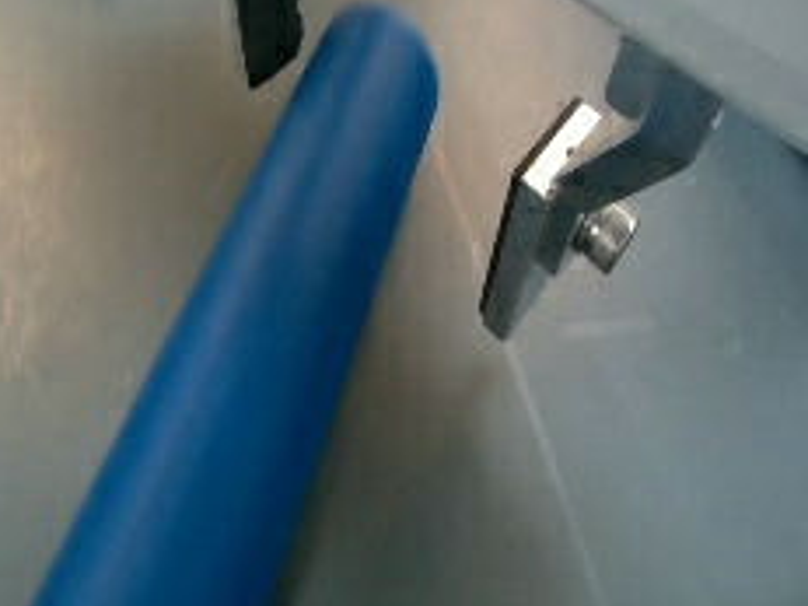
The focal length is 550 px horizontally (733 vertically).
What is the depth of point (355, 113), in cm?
13.7
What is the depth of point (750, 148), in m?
0.197
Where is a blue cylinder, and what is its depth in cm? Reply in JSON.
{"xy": [159, 593], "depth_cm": 9.2}
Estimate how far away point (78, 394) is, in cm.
14.5
